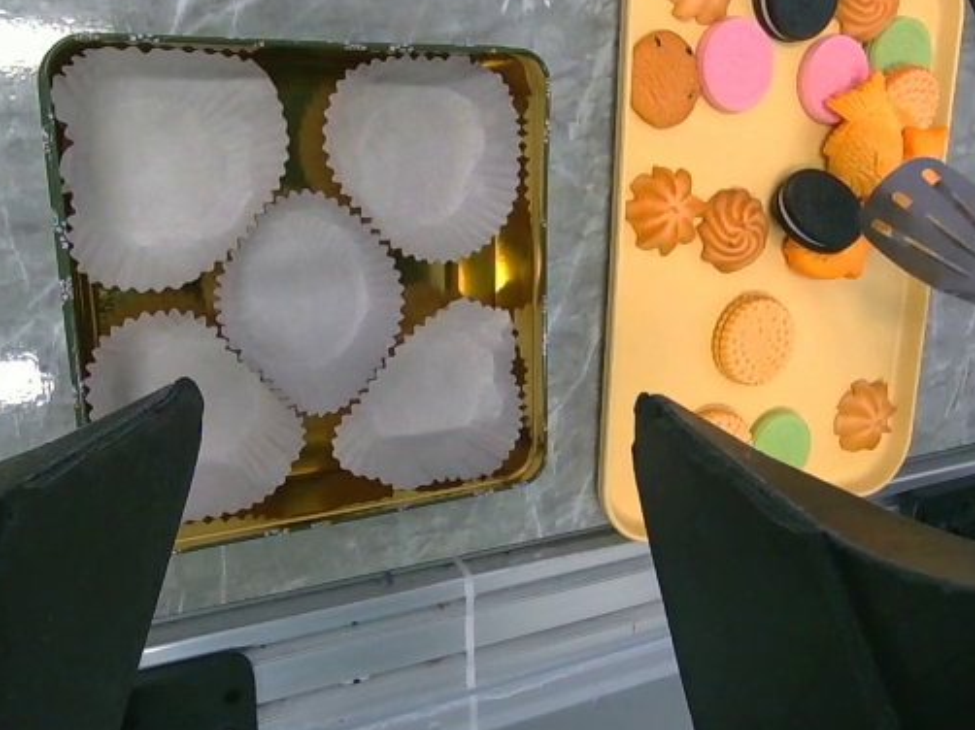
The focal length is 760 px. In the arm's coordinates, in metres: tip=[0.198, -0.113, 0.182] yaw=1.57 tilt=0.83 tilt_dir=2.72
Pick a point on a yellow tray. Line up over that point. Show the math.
Yellow tray: pixel (859, 329)
Going straight down, the gripper lands at: (269, 309)
Error right in the picture ~ 0.341 m
Error up in the picture ~ -0.028 m
Picture right, in the arm's axes = (cos(yaw), sin(yaw)) = (cos(1.57), sin(1.57)) = (0.001, 1.000)
Picture up, in the arm's axes = (-sin(yaw), cos(yaw)) = (-1.000, 0.001)
Move = error right * picture right + error up * picture up = 0.341 * (0.001, 1.000) + (-0.028) * (-1.000, 0.001) = (0.028, 0.341) m
New position = tip + move = (0.198, -0.113) + (0.028, 0.341) = (0.226, 0.228) m
Length of the move = sqrt(0.028**2 + 0.341**2) = 0.342 m
Lined up already (within 0.02 m)? 0.342 >= 0.02, so no
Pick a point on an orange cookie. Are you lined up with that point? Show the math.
Orange cookie: pixel (665, 63)
Going straight down, the gripper lands at: (269, 309)
Error right in the picture ~ 0.185 m
Error up in the picture ~ 0.106 m
Picture right, in the arm's axes = (cos(yaw), sin(yaw)) = (cos(1.57), sin(1.57)) = (0.001, 1.000)
Picture up, in the arm's axes = (-sin(yaw), cos(yaw)) = (-1.000, 0.001)
Move = error right * picture right + error up * picture up = 0.185 * (0.001, 1.000) + 0.106 * (-1.000, 0.001) = (-0.106, 0.185) m
New position = tip + move = (0.198, -0.113) + (-0.106, 0.185) = (0.092, 0.072) m
Length of the move = sqrt((-0.106)**2 + 0.185**2) = 0.213 m
Lined up (within 0.02 m)? 0.213 >= 0.02, so no
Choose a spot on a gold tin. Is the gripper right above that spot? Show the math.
Gold tin: pixel (505, 276)
Going straight down, the gripper lands at: (269, 309)
Error right in the picture ~ 0.095 m
Error up in the picture ~ 0.011 m
Picture right, in the arm's axes = (cos(yaw), sin(yaw)) = (cos(1.57), sin(1.57)) = (0.001, 1.000)
Picture up, in the arm's axes = (-sin(yaw), cos(yaw)) = (-1.000, 0.001)
Move = error right * picture right + error up * picture up = 0.095 * (0.001, 1.000) + 0.011 * (-1.000, 0.001) = (-0.011, 0.095) m
New position = tip + move = (0.198, -0.113) + (-0.011, 0.095) = (0.187, -0.018) m
Length of the move = sqrt((-0.011)**2 + 0.095**2) = 0.096 m
Lined up (within 0.02 m)? 0.096 >= 0.02, so no
